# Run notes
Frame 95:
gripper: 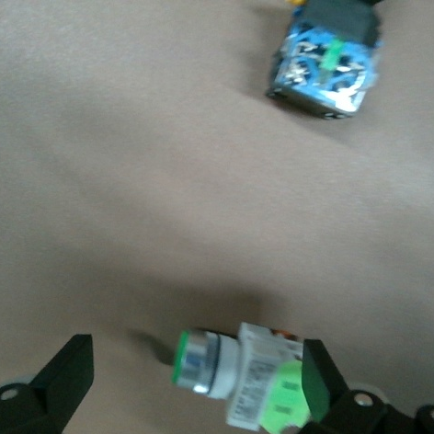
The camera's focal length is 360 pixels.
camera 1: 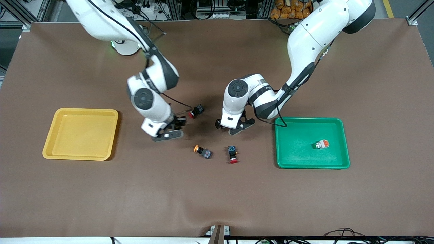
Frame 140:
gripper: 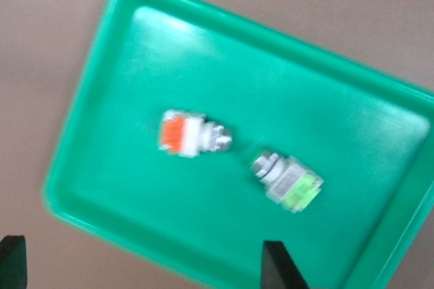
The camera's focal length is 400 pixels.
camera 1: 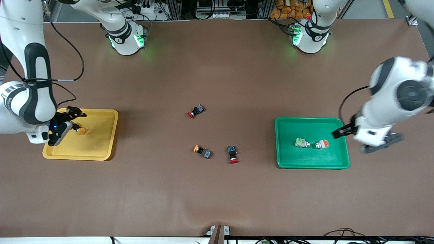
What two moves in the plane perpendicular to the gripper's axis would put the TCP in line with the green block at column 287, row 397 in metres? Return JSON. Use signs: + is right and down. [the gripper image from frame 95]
{"right_m": 0.040, "down_m": 0.012}
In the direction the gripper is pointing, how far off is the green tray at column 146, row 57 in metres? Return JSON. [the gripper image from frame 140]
{"estimate_m": 0.237}
